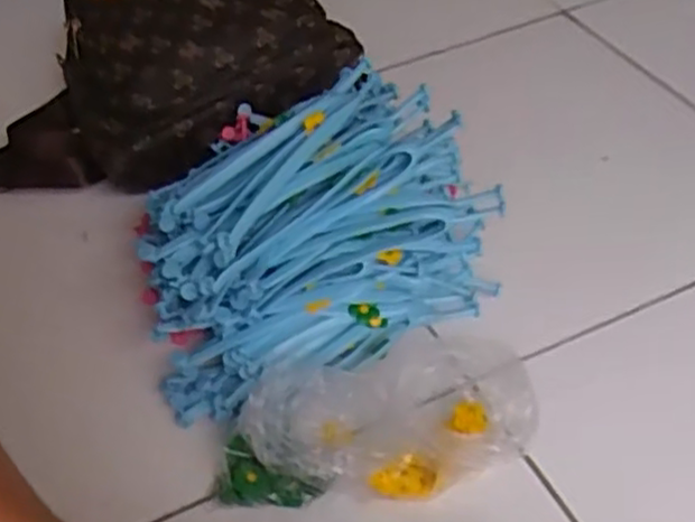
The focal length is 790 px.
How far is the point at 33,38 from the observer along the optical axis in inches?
38.29

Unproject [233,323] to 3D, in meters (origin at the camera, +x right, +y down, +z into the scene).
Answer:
(-0.082, 0.045, 0.561)

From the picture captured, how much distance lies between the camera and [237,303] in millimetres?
548

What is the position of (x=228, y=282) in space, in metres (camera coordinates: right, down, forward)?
(-0.082, 0.015, 0.539)

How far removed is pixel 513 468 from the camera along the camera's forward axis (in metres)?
0.535

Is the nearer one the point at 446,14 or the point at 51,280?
the point at 51,280

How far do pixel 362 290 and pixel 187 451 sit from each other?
178 millimetres

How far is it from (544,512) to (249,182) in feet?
0.986

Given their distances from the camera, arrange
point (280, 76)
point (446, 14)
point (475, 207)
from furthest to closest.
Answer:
point (446, 14) > point (280, 76) > point (475, 207)

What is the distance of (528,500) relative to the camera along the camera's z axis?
21.02 inches

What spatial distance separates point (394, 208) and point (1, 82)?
65.7 cm

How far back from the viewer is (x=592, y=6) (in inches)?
37.80

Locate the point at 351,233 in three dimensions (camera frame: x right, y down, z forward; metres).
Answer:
(0.002, -0.020, 0.568)

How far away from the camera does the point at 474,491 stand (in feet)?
1.780

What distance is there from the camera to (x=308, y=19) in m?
0.696

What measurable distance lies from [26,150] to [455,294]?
0.435 metres

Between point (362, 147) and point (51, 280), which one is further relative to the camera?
point (51, 280)

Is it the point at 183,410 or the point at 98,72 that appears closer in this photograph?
the point at 183,410

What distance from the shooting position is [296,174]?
561 mm

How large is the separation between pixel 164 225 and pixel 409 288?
0.185m

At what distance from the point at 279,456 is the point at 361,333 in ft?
0.408

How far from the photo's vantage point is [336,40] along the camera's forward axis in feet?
2.342

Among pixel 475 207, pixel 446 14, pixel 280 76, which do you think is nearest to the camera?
pixel 475 207
